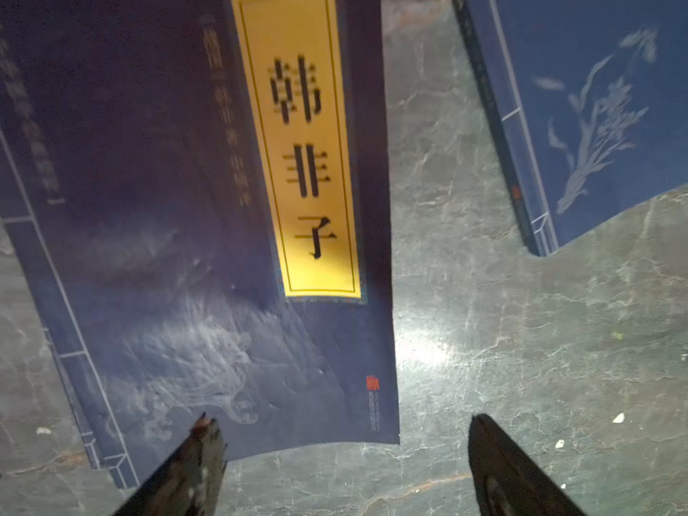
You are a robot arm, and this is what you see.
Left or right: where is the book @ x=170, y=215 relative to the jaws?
left
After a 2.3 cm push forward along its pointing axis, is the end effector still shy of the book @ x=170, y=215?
yes
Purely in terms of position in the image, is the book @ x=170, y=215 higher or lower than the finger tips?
higher
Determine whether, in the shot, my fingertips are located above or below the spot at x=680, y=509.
above
